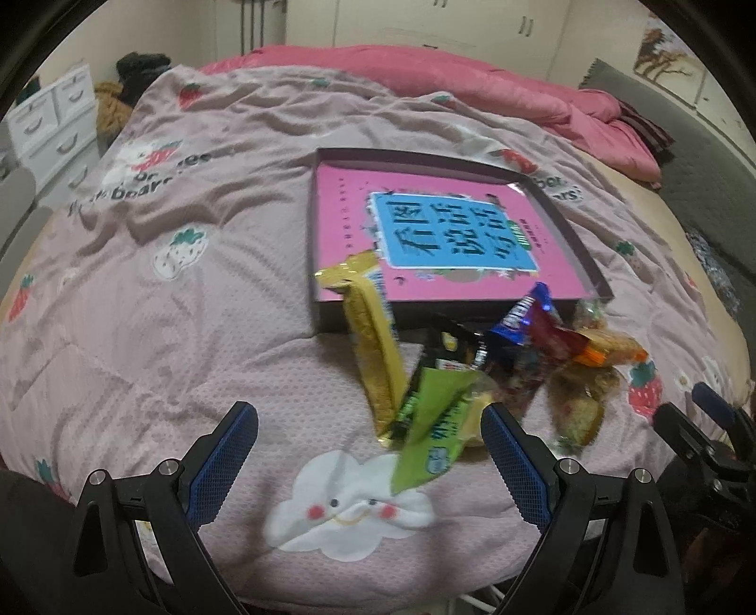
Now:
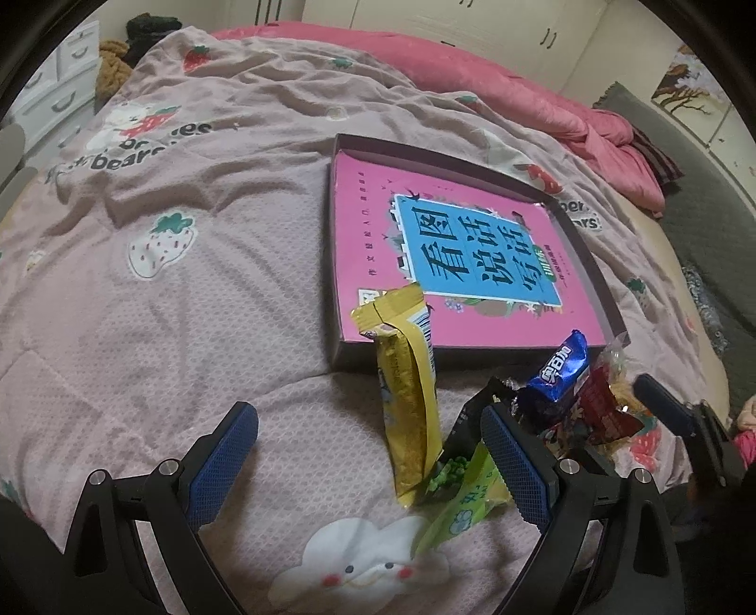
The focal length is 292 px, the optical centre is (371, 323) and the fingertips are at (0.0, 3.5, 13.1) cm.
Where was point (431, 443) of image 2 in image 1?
[395, 378]
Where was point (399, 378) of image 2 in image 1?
[358, 320]
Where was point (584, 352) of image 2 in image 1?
[548, 300]
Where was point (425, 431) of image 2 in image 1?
[386, 364]
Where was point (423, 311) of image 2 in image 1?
[376, 270]
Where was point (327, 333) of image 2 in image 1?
[311, 303]
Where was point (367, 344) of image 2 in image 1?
[337, 302]
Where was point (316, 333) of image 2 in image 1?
[305, 306]
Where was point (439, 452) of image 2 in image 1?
[404, 387]
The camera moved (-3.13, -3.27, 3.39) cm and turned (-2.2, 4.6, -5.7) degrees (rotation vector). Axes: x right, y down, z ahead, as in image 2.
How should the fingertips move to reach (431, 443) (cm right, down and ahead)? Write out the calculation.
Match in image 1: (395, 378)
Lens distortion: too large to triangulate
Depth ≈ 12.8 cm
Right of the camera ≈ 2.8 cm
Down from the camera ≈ 5.7 cm
Offset = (right, down, depth) - fingertips = (2.8, 5.7, 12.8) - (0.0, 3.5, 13.1) = (2.8, 2.2, -0.3) cm
Between the fingers? no
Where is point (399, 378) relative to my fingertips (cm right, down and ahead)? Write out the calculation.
Match in image 1: (358, 320)
Lens distortion: small
With the camera's turn undone = (358, 320) rotated by (2.2, -4.6, 5.7) degrees = (335, 306)
Disparity in y = 306 - 378 = -72 px
Pixels from centre = 306 - 323 = -17 px
Depth = (focal length * move down - pixels from centre * move ahead) / disparity = (292 * (-3.27) - (-17) * 3.39) / (-72) = (-954.84 - (-57.63)) / (-72) = -897.21 / (-72) = 12.5 cm
Right of the camera = (x - centre x) * depth / focal length = (399 - 371) * 12.5 / 292 = 1.2 cm
Down from the camera = (y - centre y) * depth / focal length = (378 - 323) * 12.5 / 292 = 2.4 cm
Offset = (right, down, depth) - fingertips = (1.2, 2.4, 12.5) - (0.0, 3.5, 13.1) = (1.2, -1.1, -0.6) cm
Between the fingers? maybe
